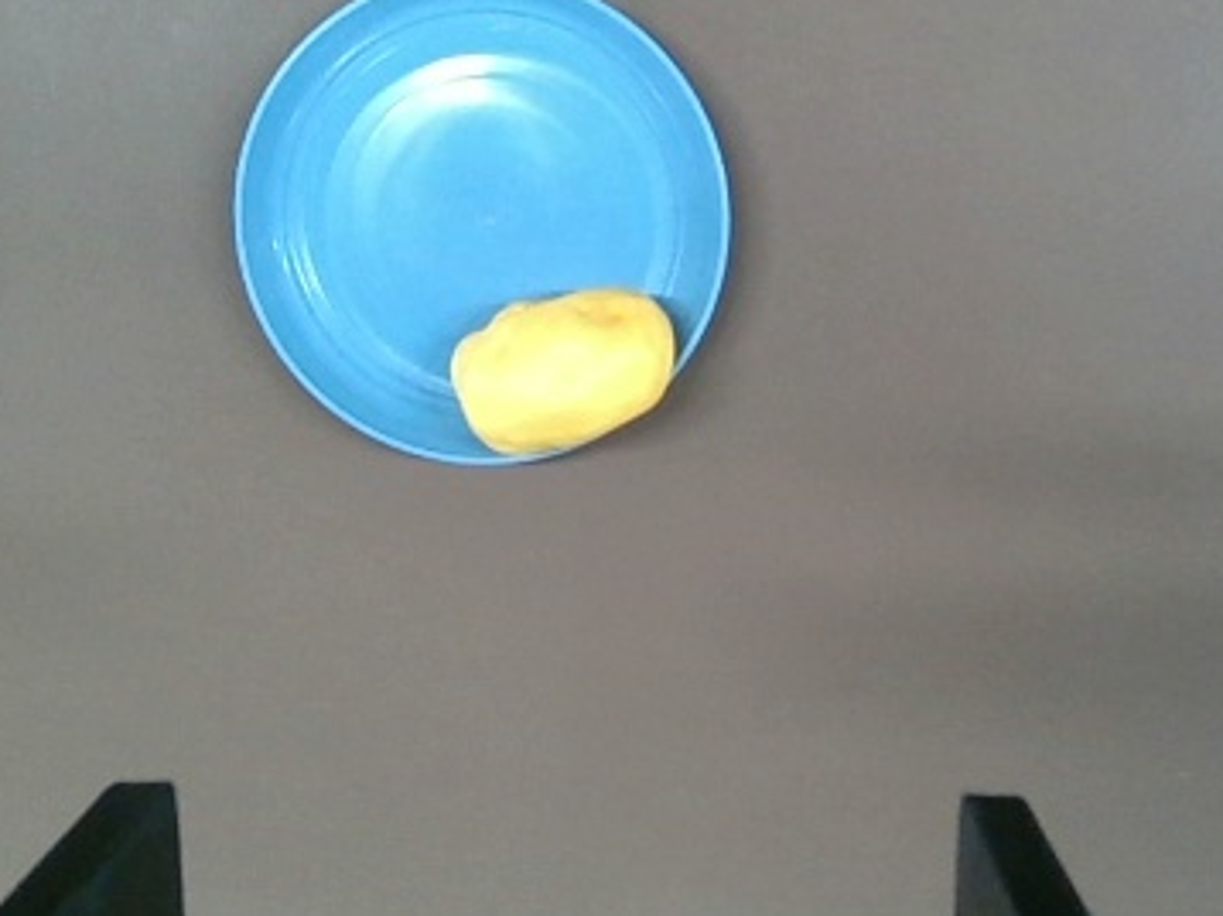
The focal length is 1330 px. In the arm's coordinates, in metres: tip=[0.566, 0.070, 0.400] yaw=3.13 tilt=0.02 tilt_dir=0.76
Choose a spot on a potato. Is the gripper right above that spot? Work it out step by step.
Potato: pixel (565, 367)
Going straight down, the gripper lands at: (645, 370)
Offset right in the image ≈ -0.030 m
Offset up in the image ≈ 0.003 m
Image right, in the arm's axes = (cos(yaw), sin(yaw)) = (cos(3.13), sin(3.13)) = (-1.000, 0.012)
Image up, in the arm's axes = (-sin(yaw), cos(yaw)) = (-0.012, -1.000)
Move = offset right × image right + offset up × image up = -0.030 × (-1.000, 0.012) + 0.003 × (-0.012, -1.000) = (0.030, -0.003) m
Goal = tip + move = (0.566, 0.070) + (0.030, -0.003) = (0.596, 0.067) m
Length of the move = √(0.030² + (-0.003)²) = 0.030 m
Lined up (within 0.02 m)? 0.030 ≥ 0.02, so no
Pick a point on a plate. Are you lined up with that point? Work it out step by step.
Plate: pixel (473, 141)
Going straight down, the gripper lands at: (645, 370)
Offset right in the image ≈ -0.070 m
Offset up in the image ≈ 0.091 m
Image right, in the arm's axes = (cos(yaw), sin(yaw)) = (cos(3.13), sin(3.13)) = (-1.000, 0.012)
Image up, in the arm's axes = (-sin(yaw), cos(yaw)) = (-0.012, -1.000)
Move = offset right × image right + offset up × image up = -0.070 × (-1.000, 0.012) + 0.091 × (-0.012, -1.000) = (0.069, -0.092) m
Goal = tip + move = (0.566, 0.070) + (0.069, -0.092) = (0.635, -0.022) m
Length of the move = √(0.069² + (-0.092)²) = 0.115 m
Lined up (within 0.02 m)? 0.115 ≥ 0.02, so no
